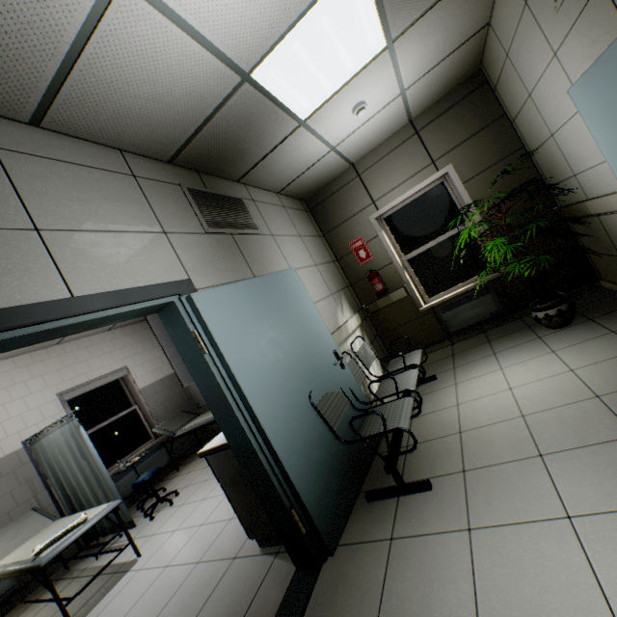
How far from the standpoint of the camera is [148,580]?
302 cm

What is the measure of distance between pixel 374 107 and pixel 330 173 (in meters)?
1.28

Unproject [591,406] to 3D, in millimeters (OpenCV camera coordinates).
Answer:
(2012, 696, 2193)

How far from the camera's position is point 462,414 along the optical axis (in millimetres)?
2938

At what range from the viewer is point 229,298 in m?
2.38

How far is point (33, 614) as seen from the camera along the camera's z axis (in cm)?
362

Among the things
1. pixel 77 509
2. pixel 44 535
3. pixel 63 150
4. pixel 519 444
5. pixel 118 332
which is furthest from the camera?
pixel 118 332

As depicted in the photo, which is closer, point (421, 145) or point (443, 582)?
point (443, 582)

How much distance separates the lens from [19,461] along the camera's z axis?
4.76 m

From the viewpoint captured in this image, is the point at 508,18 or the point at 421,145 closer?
the point at 508,18

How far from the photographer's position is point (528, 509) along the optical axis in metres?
1.72

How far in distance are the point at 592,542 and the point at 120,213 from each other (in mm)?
3146

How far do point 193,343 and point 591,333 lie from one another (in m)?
3.77

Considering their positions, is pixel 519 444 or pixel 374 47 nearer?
pixel 519 444

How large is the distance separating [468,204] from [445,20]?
6.64 ft

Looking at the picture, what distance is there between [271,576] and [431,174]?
198 inches

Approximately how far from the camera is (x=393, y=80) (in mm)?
3305

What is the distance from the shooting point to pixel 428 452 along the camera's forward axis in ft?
8.70

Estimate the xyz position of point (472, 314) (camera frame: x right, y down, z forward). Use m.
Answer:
(2.46, 0.09, 4.61)

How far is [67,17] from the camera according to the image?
143 centimetres

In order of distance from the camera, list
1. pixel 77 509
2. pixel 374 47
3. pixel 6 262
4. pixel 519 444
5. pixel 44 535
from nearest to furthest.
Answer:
pixel 6 262
pixel 519 444
pixel 374 47
pixel 44 535
pixel 77 509

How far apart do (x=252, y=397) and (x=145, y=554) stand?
10.1 ft

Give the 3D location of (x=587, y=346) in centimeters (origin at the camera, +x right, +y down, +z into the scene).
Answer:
(264, 36, 292)
